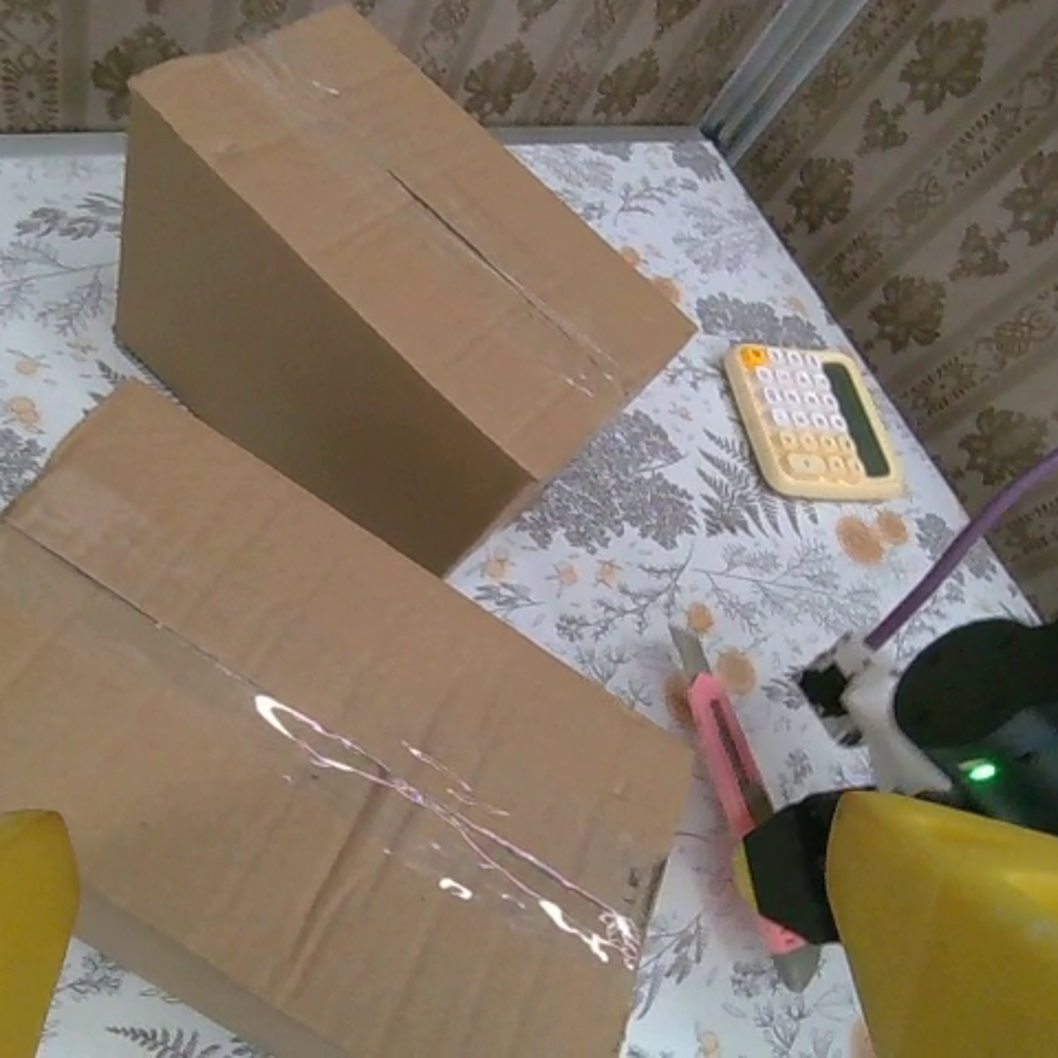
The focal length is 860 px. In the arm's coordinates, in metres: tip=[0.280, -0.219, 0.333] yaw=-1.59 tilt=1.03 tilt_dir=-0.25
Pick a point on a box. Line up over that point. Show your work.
Box: pixel (369, 827)
Going straight down, the gripper lands at: (227, 955)
Offset right in the picture: about 0.036 m
Offset up in the picture: about 0.034 m
Picture right, in the arm's axes = (cos(yaw), sin(yaw)) = (cos(-1.59), sin(-1.59)) = (-0.019, -1.000)
Picture up, in the arm's axes = (-sin(yaw), cos(yaw)) = (1.000, -0.019)
Move = offset right * picture right + offset up * picture up = 0.036 * (-0.019, -1.000) + 0.034 * (1.000, -0.019) = (0.033, -0.037) m
Goal = tip + move = (0.280, -0.219) + (0.033, -0.037) = (0.313, -0.256) m
Length of the move = sqrt(0.033^2 + (-0.037)^2) = 0.050 m
Already lined up (within 0.02 m)? 0.050 >= 0.02, so no
